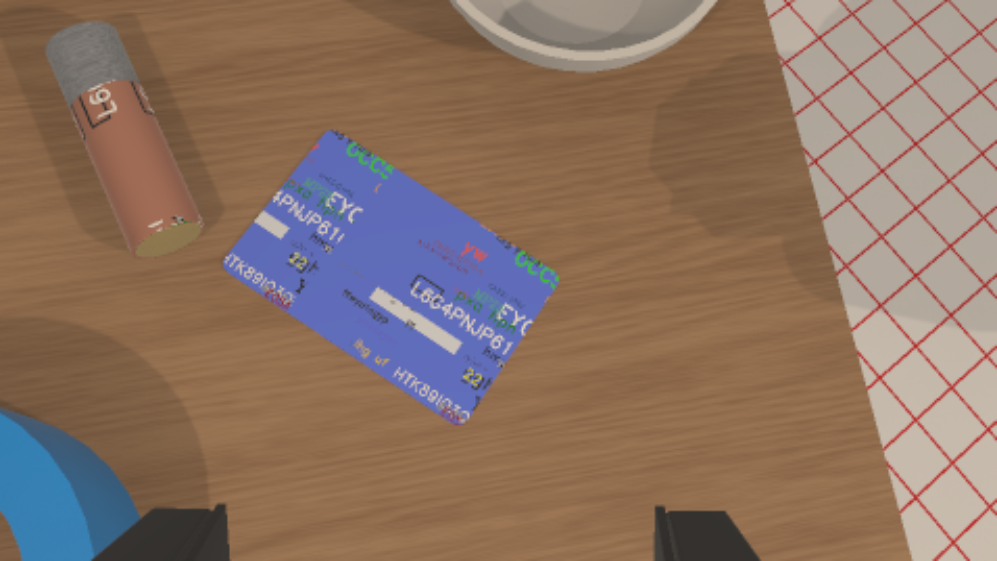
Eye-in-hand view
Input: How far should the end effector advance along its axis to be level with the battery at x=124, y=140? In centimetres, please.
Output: 20.2 centimetres
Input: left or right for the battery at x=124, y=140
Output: left
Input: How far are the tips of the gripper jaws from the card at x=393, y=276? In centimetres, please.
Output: 21.3 centimetres
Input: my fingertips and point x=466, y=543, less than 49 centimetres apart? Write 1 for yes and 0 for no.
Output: 1
